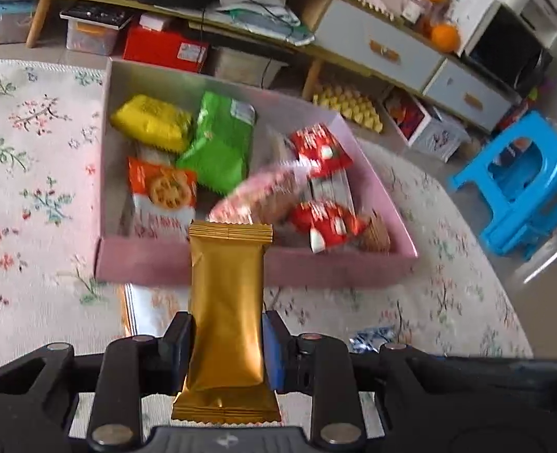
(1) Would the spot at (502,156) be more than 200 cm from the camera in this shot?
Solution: no
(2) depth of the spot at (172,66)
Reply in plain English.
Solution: The distance from the camera to the spot at (172,66) is 100.6 cm.
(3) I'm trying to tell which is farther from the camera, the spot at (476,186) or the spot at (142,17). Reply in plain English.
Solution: Comparing how far the spot at (476,186) and the spot at (142,17) are from the camera, the farther is the spot at (476,186).
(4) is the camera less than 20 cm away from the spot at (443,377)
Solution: yes
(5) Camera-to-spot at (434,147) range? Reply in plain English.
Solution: The distance between the lens and the spot at (434,147) is 145.2 cm.
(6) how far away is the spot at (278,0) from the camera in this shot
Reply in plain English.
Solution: Along the camera's viewing axis, the spot at (278,0) is 97.5 cm out.
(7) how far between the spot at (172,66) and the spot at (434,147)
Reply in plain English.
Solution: Taking depth into account, the spot at (172,66) and the spot at (434,147) are 103.7 cm apart.
